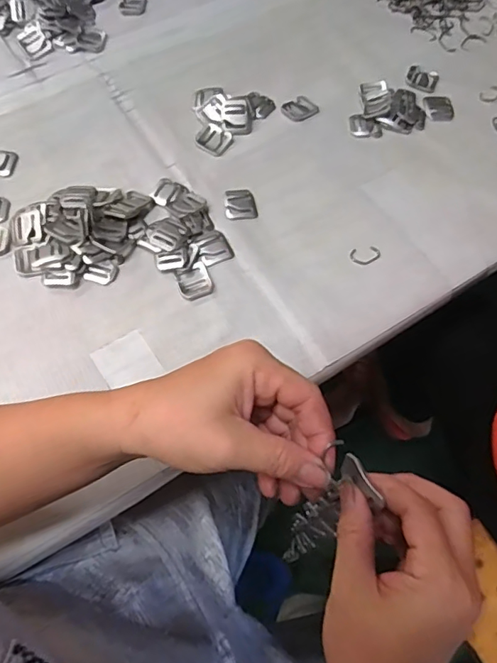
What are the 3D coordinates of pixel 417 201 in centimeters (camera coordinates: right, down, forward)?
(17.2, -13.2, 52.2)

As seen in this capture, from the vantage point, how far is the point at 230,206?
507 millimetres

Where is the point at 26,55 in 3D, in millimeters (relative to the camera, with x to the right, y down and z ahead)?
(-258, -322, 598)

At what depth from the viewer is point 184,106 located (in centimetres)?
56.7

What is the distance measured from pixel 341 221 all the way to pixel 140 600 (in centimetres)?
38.3

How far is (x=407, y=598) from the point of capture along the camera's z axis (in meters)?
0.237

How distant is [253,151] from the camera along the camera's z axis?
0.543 metres

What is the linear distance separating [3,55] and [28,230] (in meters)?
0.265

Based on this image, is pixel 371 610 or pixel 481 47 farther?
pixel 481 47

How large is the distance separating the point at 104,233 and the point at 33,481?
10.12 inches

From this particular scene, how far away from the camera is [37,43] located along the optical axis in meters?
0.599

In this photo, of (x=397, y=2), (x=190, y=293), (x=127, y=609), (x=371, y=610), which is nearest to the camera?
(x=371, y=610)

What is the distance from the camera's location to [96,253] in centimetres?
47.1

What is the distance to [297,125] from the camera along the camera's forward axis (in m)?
0.560

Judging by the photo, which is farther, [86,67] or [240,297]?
[86,67]

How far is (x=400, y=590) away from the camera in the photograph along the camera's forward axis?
240mm

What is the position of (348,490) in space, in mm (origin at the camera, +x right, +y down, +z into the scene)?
(55, 88, 285)

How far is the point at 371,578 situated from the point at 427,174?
42.4 centimetres

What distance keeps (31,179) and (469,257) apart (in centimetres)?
44.1

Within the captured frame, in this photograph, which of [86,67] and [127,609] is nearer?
[127,609]

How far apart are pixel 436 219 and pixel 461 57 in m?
0.249

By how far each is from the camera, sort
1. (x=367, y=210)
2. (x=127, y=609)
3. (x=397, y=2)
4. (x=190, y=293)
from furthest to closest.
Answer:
(x=397, y=2)
(x=367, y=210)
(x=190, y=293)
(x=127, y=609)

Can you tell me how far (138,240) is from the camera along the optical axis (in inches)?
19.08
